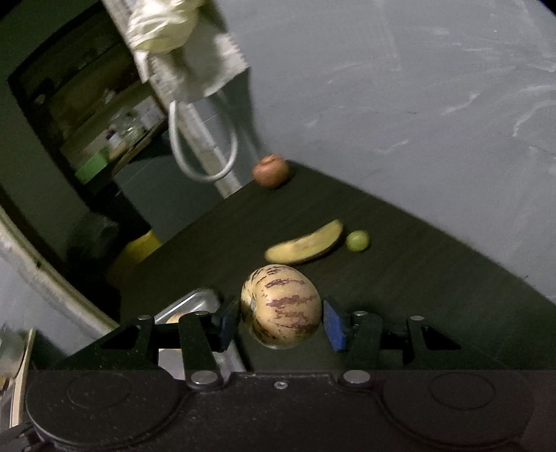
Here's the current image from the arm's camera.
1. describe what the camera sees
A black gripper holds a round, tan and reddish-brown streaked object over a dark table with a few fruit-like items and a plate on it, next to a grey wall.
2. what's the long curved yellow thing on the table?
a banana, likely a toy one
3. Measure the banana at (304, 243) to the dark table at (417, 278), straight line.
14.6 centimeters
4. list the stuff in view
black gripper, streaked round object, yellow curved fruit, small green ball, reddish-brown round item, white plate, dark table, pale cloth, grey wall, shelf
